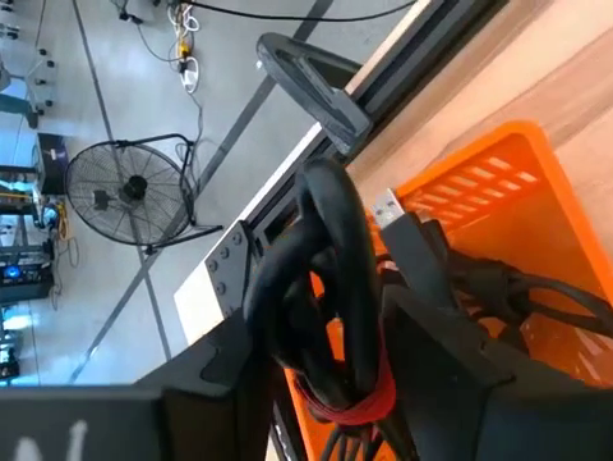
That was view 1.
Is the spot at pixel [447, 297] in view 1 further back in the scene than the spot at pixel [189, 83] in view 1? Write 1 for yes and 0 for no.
0
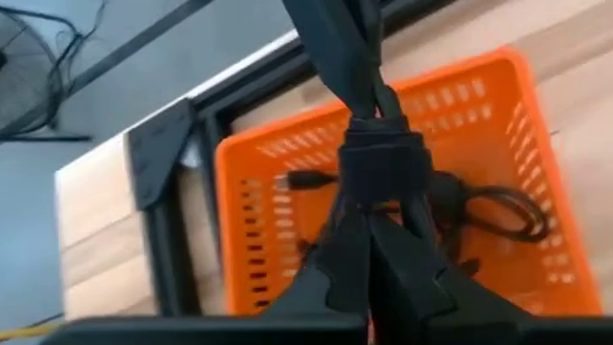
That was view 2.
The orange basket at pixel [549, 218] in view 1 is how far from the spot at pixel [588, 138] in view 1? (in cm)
3.5 centimetres
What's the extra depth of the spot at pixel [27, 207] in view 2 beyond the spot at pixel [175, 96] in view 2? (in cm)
29.3 centimetres
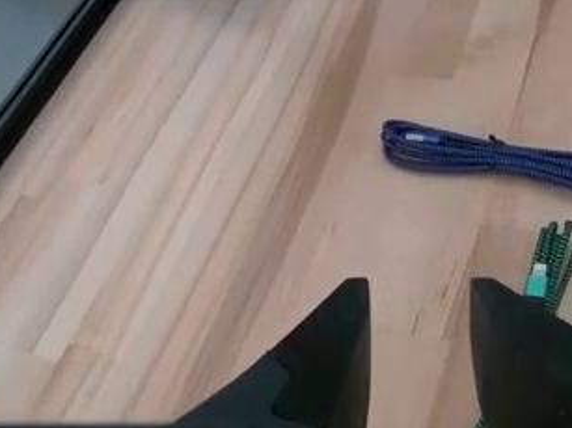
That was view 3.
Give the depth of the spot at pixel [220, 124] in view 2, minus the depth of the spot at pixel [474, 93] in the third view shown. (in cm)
-9.5 centimetres
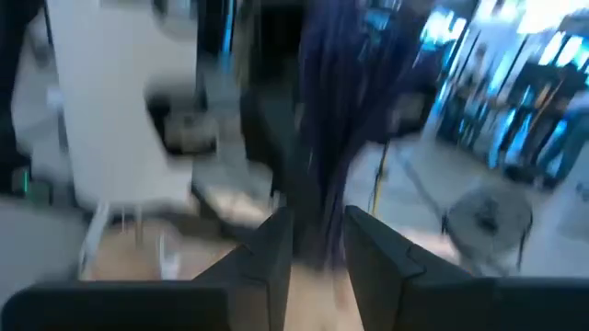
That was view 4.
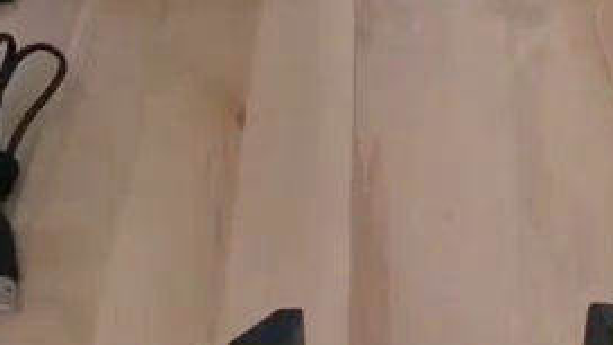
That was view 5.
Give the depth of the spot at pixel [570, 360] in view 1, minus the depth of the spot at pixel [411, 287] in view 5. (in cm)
-8.3 centimetres
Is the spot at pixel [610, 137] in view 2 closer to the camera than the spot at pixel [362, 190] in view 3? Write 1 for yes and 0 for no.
1
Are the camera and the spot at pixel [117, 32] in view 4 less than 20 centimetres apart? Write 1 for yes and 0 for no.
0
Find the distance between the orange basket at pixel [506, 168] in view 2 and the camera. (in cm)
21.1 centimetres
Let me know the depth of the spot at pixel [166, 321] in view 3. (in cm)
38.1 centimetres
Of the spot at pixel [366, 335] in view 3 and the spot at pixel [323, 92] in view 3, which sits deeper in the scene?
The spot at pixel [323, 92] in view 3
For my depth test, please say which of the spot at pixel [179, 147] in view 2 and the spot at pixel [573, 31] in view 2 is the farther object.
The spot at pixel [179, 147] in view 2
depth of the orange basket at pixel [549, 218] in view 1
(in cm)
17.3 centimetres
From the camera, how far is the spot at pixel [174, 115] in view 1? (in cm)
216.7 centimetres
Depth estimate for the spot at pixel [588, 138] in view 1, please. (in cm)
16.9 centimetres
